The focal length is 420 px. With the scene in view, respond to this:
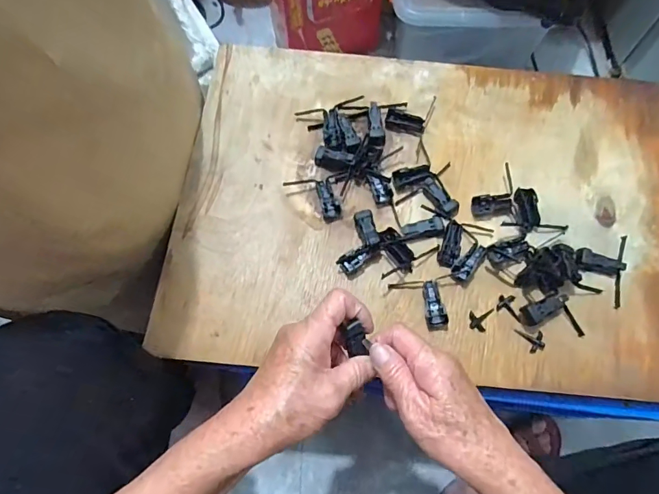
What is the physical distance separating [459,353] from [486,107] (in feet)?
0.998

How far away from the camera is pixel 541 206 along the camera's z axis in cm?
46.2

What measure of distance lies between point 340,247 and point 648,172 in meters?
0.379

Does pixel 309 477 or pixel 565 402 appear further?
pixel 309 477

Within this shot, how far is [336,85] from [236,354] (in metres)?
0.340

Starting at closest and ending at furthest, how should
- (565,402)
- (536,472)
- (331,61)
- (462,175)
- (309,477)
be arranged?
(536,472) < (565,402) < (462,175) < (331,61) < (309,477)

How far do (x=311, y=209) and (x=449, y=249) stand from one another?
0.520 ft

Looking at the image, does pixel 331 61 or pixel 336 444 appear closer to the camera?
pixel 331 61

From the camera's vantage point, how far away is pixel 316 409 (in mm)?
277

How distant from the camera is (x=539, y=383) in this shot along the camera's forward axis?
0.406 m

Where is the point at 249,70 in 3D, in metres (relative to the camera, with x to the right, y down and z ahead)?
(-0.100, -0.222, 0.535)

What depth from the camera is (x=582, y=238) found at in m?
0.447

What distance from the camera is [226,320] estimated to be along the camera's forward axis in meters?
0.433

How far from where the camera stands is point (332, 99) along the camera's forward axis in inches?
20.53

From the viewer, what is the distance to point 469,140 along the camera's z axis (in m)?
0.500

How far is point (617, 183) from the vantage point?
1.549ft

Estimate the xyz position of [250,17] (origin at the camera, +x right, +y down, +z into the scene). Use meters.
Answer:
(-0.181, -0.533, 0.988)

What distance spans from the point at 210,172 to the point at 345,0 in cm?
50.9

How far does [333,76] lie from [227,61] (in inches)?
5.31

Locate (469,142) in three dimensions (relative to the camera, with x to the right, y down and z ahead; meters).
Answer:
(0.169, -0.126, 0.498)

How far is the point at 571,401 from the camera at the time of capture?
1.356 ft

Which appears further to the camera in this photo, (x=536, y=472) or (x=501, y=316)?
(x=501, y=316)

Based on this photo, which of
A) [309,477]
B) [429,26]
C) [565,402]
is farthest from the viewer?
[429,26]
